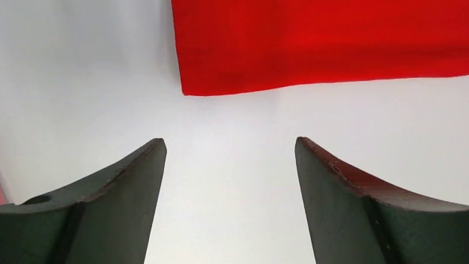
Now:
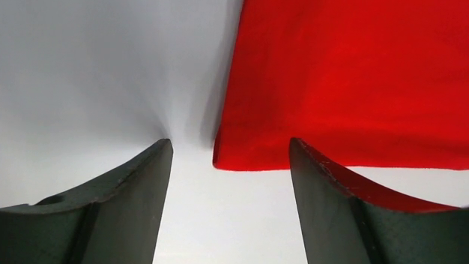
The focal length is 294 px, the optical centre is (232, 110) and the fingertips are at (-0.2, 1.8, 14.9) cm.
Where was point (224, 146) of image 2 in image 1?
[188, 76]
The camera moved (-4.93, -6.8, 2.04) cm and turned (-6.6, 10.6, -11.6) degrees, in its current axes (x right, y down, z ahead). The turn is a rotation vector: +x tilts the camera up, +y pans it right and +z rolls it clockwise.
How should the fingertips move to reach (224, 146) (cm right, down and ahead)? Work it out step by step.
In image 1: (188, 76)
Lens distortion: small
Corrected for the turn = (188, 76) rotated by (6.6, -10.6, 11.6) degrees = (141, 24)
Disparity in y = 24 - 146 = -122 px
Pixels from centre = 24 - 110 = -86 px
Depth = (focal length * move down - pixels from centre * move ahead) / disparity = (294 * (-6.8) - (-86) * 2.04) / (-122) = (-1999.2 - (-175.44)) / (-122) = -1823.76 / (-122) = 14.9 cm
Right of the camera = (x - centre x) * depth / focal length = (224 - 232) * 14.9 / 294 = -0.4 cm
Down from the camera = (y - centre y) * depth / focal length = (146 - 110) * 14.9 / 294 = 1.8 cm
From the fingertips = (right, down, depth) - fingertips = (-0.4, 1.8, 14.9) - (-0.2, 1.8, 14.9) = (-0.2, 0.0, 0.0) cm
Between the fingers? yes
